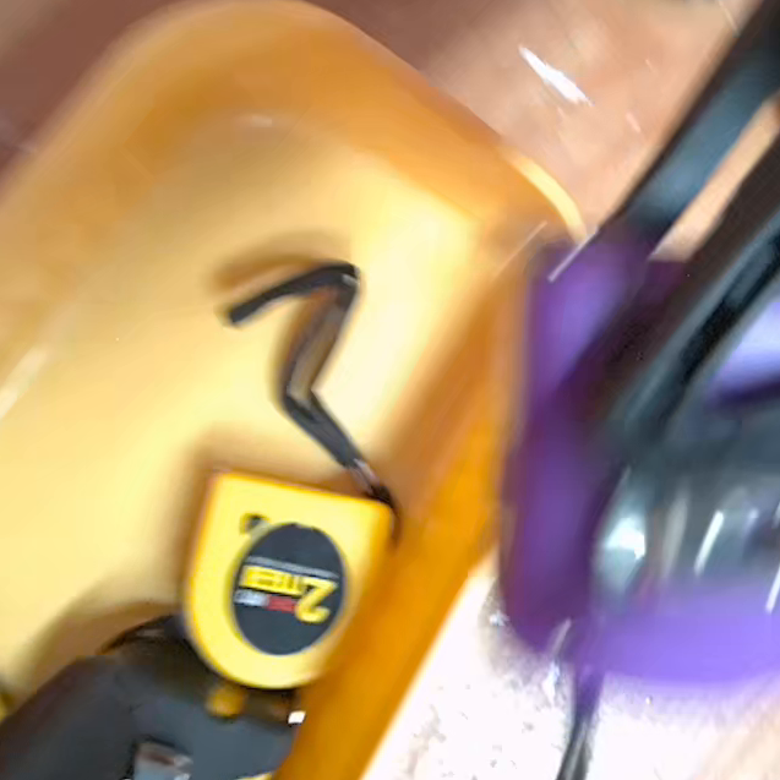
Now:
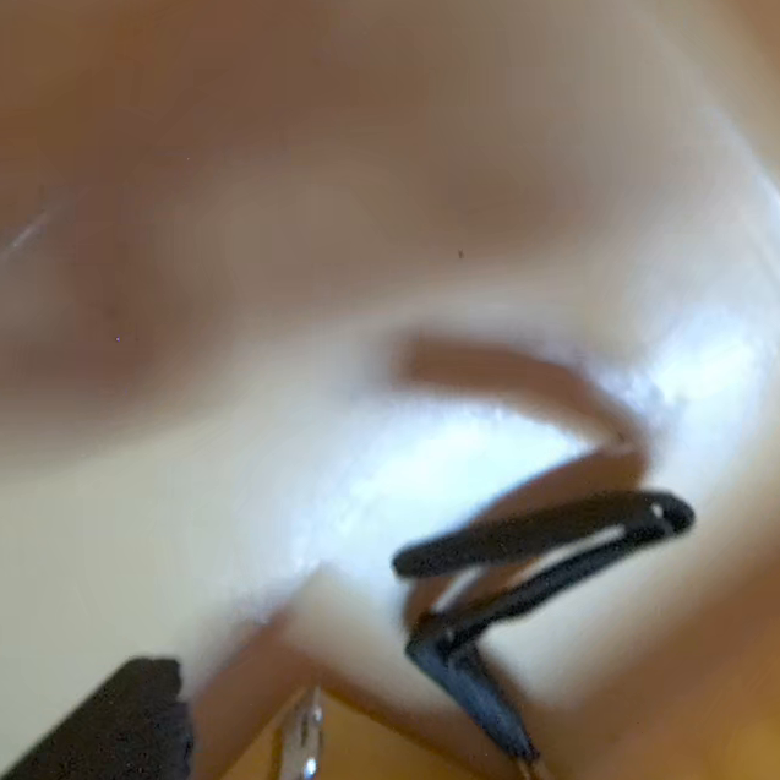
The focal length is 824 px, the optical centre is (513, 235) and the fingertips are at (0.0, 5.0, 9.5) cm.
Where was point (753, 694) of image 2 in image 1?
[476, 413]
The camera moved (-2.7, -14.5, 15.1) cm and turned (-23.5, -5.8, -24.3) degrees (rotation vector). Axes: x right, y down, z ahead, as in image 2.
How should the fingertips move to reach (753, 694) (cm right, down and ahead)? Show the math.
Same point in image 1: (476, 413)
Lens distortion: small
Corrected for the turn = (476, 413) rotated by (23.5, 5.8, 24.3) degrees = (560, 67)
Disparity in y = 67 − 694 = -627 px
Pixels from centre = 67 − 235 = -168 px
Depth = (focal length × move down − pixels from centre × move ahead) / disparity = (824 × (-14.5) − (-168) × 15.1) / (-627) = (-11948 − (-2536.8)) / (-627) = -9411.2 / (-627) = 15.0 cm
Right of the camera ≈ 4.3 cm
Down from the camera ≈ 7.9 cm
Offset = (right, down, depth) − fingertips = (4.3, 7.9, 15.0) − (0.0, 5.0, 9.5) = (4.3, 2.9, 5.5) cm
Between the fingers? no
